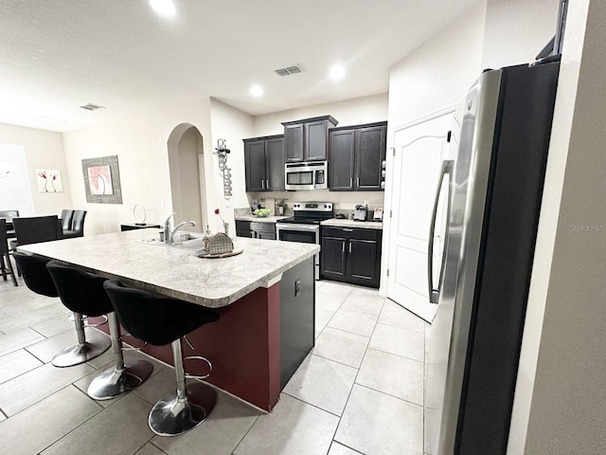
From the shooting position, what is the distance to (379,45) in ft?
8.22

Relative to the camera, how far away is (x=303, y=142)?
153 inches

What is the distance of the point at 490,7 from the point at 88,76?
14.8 feet

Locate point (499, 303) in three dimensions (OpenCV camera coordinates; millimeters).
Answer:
(641, 249, 774)

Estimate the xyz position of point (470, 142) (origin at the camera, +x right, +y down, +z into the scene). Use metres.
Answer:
(0.58, -0.30, 0.83)

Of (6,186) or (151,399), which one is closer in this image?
(151,399)

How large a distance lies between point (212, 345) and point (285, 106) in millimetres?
4056

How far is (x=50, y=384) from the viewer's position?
1.73 m

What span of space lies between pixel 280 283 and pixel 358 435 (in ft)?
3.18

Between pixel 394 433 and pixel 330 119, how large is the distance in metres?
3.78

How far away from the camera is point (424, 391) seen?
5.46 feet

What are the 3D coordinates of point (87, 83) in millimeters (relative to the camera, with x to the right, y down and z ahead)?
(-3047, -2029, 3355)

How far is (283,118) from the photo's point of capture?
460 cm

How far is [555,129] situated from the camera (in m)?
0.66

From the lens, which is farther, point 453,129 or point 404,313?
point 404,313

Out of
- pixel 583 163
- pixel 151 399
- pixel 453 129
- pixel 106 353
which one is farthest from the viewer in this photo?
pixel 106 353

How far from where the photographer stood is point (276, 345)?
1498 millimetres

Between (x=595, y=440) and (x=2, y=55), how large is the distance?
517cm

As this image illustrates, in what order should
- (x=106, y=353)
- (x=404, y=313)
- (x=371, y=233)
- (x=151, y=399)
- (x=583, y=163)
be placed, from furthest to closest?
(x=371, y=233) → (x=404, y=313) → (x=106, y=353) → (x=151, y=399) → (x=583, y=163)

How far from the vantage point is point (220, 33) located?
2.32m

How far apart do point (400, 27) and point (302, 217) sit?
2.81m

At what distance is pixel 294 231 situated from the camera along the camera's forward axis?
3.84 meters

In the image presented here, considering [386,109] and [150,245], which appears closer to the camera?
[150,245]
